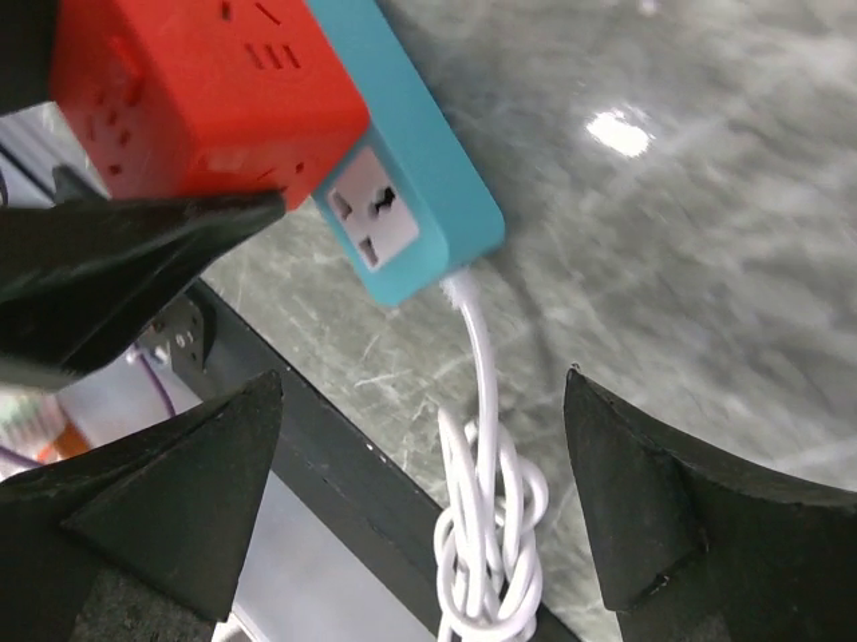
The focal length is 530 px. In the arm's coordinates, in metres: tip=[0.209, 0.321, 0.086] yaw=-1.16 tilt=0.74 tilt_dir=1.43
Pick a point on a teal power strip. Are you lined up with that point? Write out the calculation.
Teal power strip: pixel (406, 201)
Where the gripper would land, going straight down: (544, 292)
Gap right in the picture ≈ -0.029 m
Gap up in the picture ≈ 0.040 m
Picture right, in the arm's axes = (cos(yaw), sin(yaw)) = (cos(-1.16), sin(-1.16)) = (0.399, -0.917)
Picture up, in the arm's axes = (-sin(yaw), cos(yaw)) = (0.917, 0.399)
Move = gap right × picture right + gap up × picture up = -0.029 × (0.399, -0.917) + 0.040 × (0.917, 0.399) = (0.025, 0.043) m
Target = tip + move = (0.209, 0.321) + (0.025, 0.043) = (0.234, 0.364) m
Length of the move = √(0.025² + 0.043²) = 0.050 m
Lined up (within 0.02 m)? 0.050 ≥ 0.02, so no
